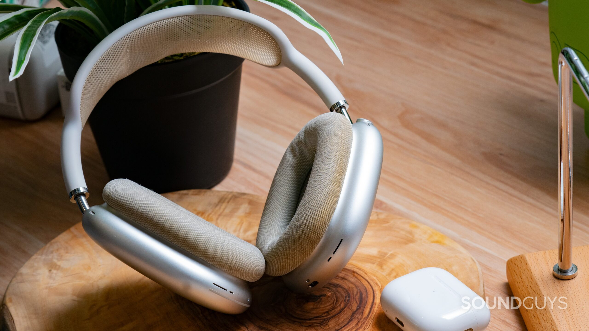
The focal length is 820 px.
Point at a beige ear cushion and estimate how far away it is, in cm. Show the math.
Location: (317, 198)
Edge pixels: (271, 275), (337, 113)
Span in pixels = sqrt((337 - 271)^2 + (275 - 113)^2) = 175 px
True span: about 9.2 cm
Distance from the camera = focal length * true span / span in pixels = 820 * 9.2 / 175 = 43.1 cm
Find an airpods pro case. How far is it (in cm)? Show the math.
Location: (433, 303)
Edge pixels: (380, 295), (490, 312)
Span in pixels = sqrt((490 - 380)^2 + (312 - 295)^2) = 111 px
True span: about 6.0 cm
Distance from the camera = focal length * true span / span in pixels = 820 * 6.0 / 111 = 44.3 cm
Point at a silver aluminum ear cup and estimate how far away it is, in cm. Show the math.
Location: (344, 214)
Edge pixels: (311, 290), (377, 129)
Span in pixels = sqrt((377 - 311)^2 + (290 - 129)^2) = 174 px
True span: about 9.1 cm
Distance from the camera = focal length * true span / span in pixels = 820 * 9.1 / 174 = 42.9 cm
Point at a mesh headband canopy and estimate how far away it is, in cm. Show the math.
Location: (175, 43)
Edge pixels: (89, 73), (267, 32)
Span in pixels = sqrt((267 - 89)^2 + (73 - 32)^2) = 183 px
True span: about 10.9 cm
Distance from the camera = focal length * true span / span in pixels = 820 * 10.9 / 183 = 48.8 cm
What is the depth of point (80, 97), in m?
0.456
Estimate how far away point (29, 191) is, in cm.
60.2
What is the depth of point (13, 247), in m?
0.552
